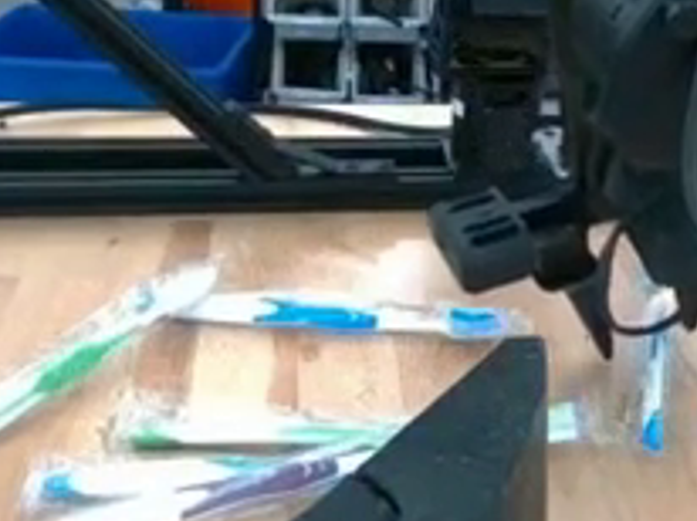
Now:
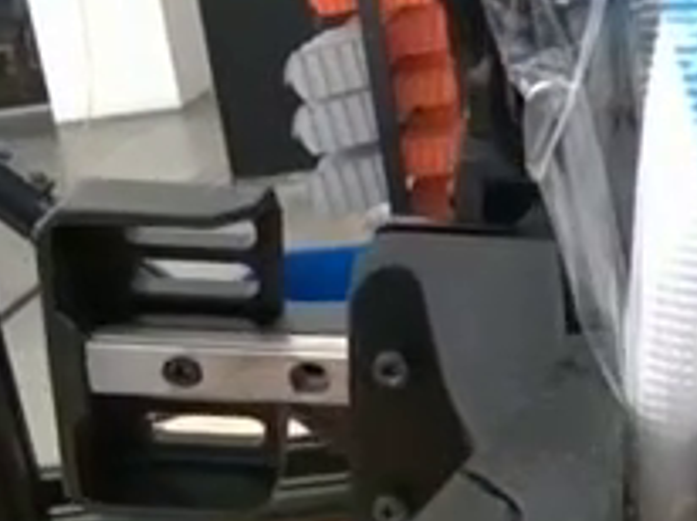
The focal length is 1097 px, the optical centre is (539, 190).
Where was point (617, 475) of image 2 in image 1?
on the gripper
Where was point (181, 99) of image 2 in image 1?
out of view
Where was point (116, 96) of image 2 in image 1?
out of view
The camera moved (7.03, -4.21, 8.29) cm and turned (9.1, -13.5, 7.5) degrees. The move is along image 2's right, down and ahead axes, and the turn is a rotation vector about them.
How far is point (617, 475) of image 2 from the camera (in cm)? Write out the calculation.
Match in image 1: it moves with the camera, so can't triangulate
Depth by eye ≈ 7.4 cm
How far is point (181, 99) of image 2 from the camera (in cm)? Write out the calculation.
Match in image 1: out of view, so can't triangulate
Depth by eye ≈ 500.9 cm
